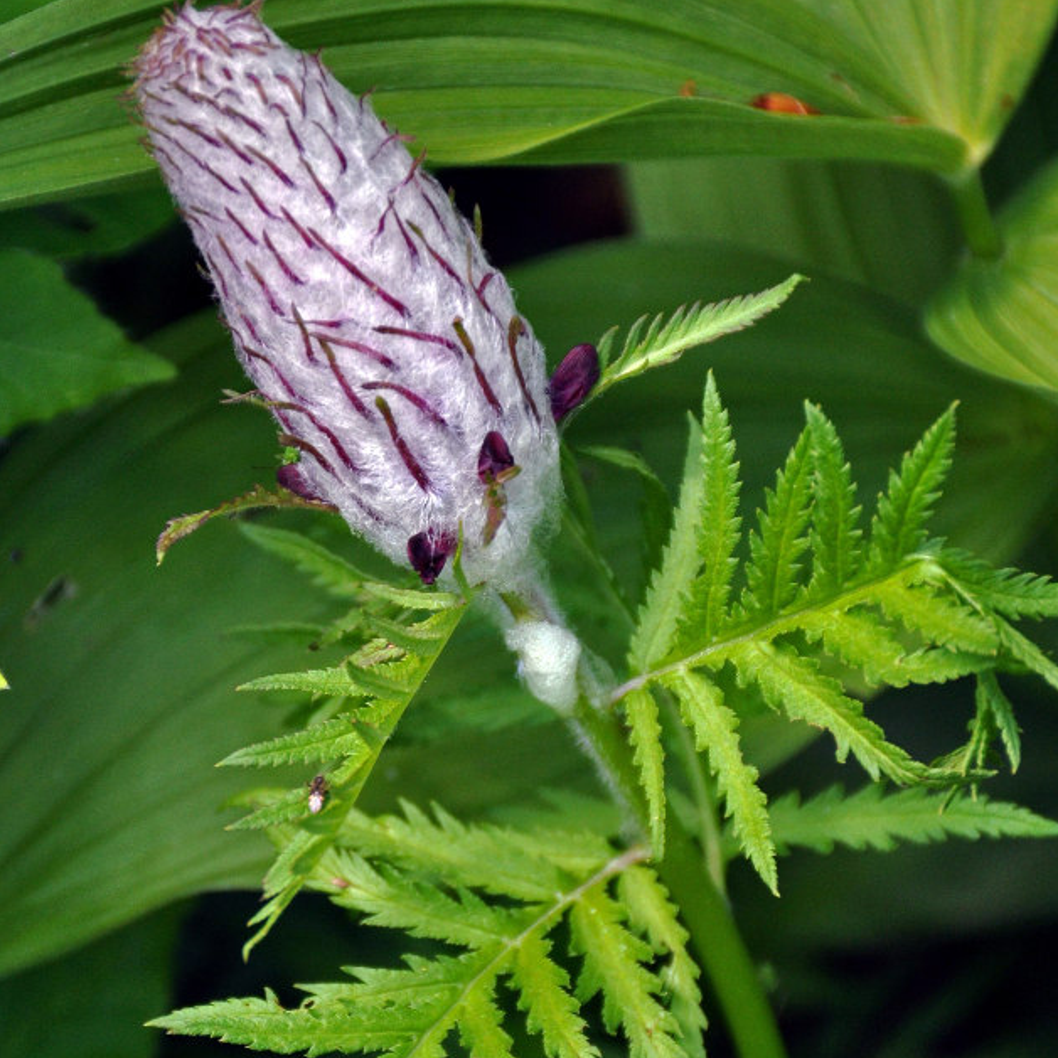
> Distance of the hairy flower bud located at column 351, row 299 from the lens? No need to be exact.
~23 cm
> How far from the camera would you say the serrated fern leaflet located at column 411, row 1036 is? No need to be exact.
~25 cm
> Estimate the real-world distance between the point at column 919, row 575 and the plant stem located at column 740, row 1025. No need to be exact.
~7 cm
